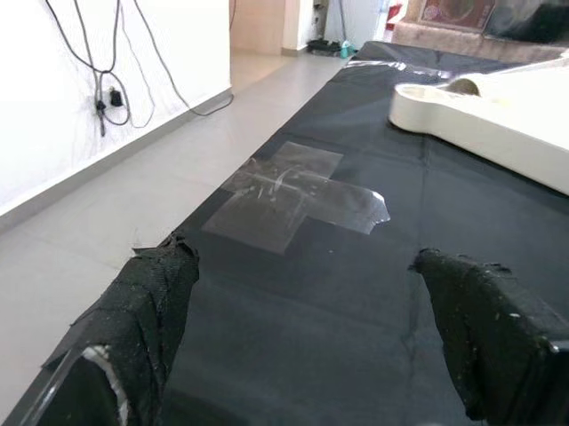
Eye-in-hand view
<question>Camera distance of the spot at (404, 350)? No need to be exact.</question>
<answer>Around 19 cm</answer>
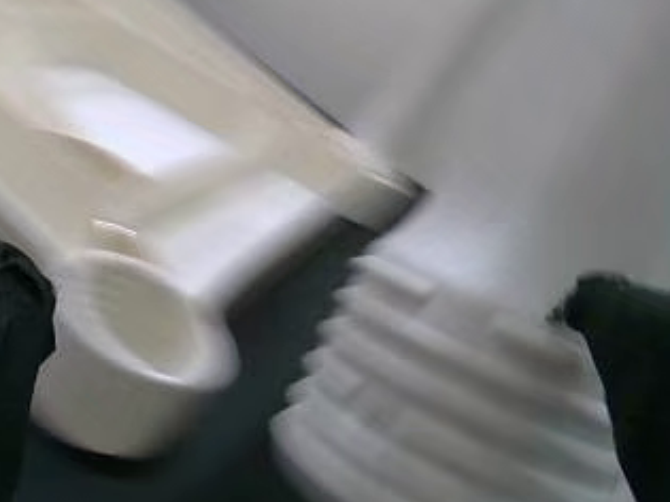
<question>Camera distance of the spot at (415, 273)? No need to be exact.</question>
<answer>Around 13 cm</answer>
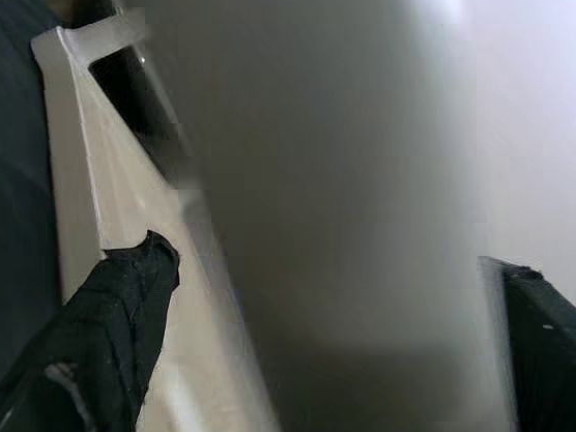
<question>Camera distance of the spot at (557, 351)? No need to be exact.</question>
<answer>Around 7 cm</answer>
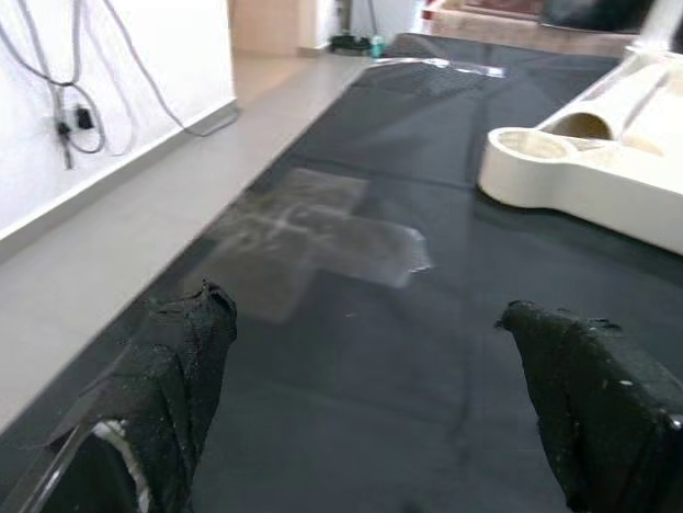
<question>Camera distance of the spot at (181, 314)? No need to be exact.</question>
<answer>Around 8 cm</answer>
